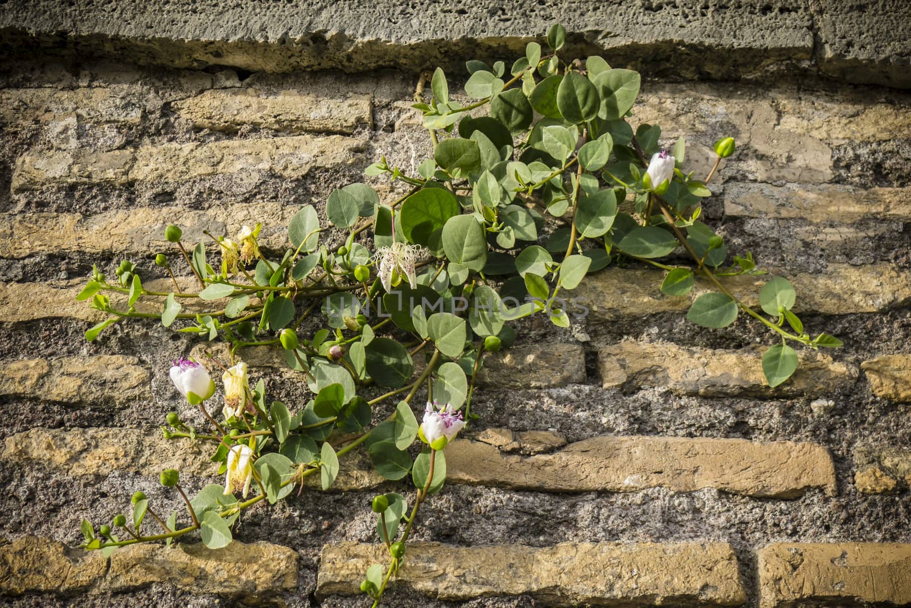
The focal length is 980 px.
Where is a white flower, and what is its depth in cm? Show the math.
Location: (235, 390)
Edge pixels: (229, 418), (241, 361)
Size in the image = sqrt((241 - 229)**2 + (418 - 361)**2) = 58 px
Physical size ~ 3.7 cm
Depth = focal length * physical size / size in the image = 980 * 3.7 / 58 = 62.5 cm
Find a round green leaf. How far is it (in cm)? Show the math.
Location: (464, 242)
Edge pixels: (453, 217), (478, 270)
Size in the image = sqrt((478 - 453)**2 + (270 - 217)**2) = 59 px
Physical size ~ 3.9 cm
Depth = focal length * physical size / size in the image = 980 * 3.9 / 59 = 64.8 cm
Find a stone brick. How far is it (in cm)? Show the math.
Location: (651, 466)
Edge pixels: (446, 466), (832, 466)
Size in the image = 832 - 446 = 386 px
Physical size ~ 25.3 cm
Depth = focal length * physical size / size in the image = 980 * 25.3 / 386 = 64.2 cm
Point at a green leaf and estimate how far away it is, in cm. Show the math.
Location: (648, 242)
Edge pixels: (617, 244), (676, 241)
Size in the image = sqrt((676 - 617)**2 + (244 - 241)**2) = 59 px
Physical size ~ 4.1 cm
Depth = focal length * physical size / size in the image = 980 * 4.1 / 59 = 68.1 cm
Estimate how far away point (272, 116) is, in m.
0.748
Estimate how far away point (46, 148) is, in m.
0.744
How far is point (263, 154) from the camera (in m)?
0.736
